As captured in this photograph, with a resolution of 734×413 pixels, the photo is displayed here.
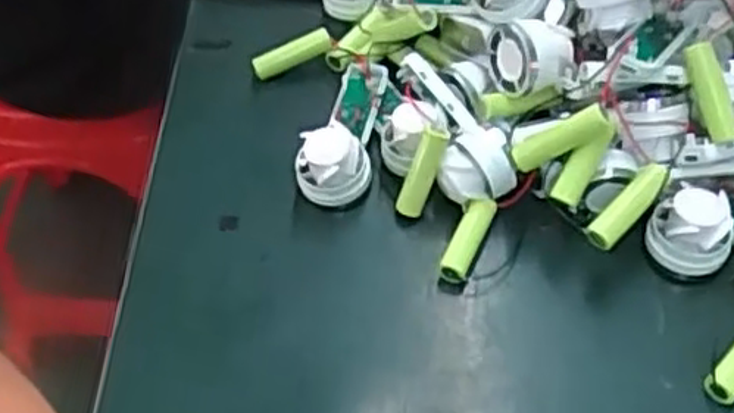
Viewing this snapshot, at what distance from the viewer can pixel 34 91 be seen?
0.957 m

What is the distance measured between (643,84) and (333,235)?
0.602 ft

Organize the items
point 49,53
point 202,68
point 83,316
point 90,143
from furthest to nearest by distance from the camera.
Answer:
point 83,316 > point 90,143 > point 49,53 > point 202,68

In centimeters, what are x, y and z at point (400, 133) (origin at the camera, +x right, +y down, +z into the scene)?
(1.9, -4.1, 51.7)

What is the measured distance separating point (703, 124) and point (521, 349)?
0.152 meters

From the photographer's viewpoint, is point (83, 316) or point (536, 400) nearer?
point (536, 400)

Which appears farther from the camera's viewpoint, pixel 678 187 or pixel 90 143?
pixel 90 143

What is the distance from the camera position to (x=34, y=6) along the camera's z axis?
2.739 feet

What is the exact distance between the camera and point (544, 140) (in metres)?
0.483

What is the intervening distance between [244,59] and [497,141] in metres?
0.188

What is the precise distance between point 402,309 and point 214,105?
18.3 cm

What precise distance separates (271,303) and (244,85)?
165 millimetres

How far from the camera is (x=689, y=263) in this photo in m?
0.473

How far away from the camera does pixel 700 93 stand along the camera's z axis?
0.479 metres

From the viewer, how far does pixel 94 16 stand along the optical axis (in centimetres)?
81.8

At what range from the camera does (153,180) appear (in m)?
0.527

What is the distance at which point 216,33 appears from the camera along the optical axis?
630mm

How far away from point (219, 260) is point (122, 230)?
1.233 meters

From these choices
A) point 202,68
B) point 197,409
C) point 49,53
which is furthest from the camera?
point 49,53

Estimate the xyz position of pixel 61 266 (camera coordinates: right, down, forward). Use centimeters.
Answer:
(-55.6, 10.9, 170.8)

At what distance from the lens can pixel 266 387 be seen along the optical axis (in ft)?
1.505

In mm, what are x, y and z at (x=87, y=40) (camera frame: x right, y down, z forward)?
(-258, -153, 853)
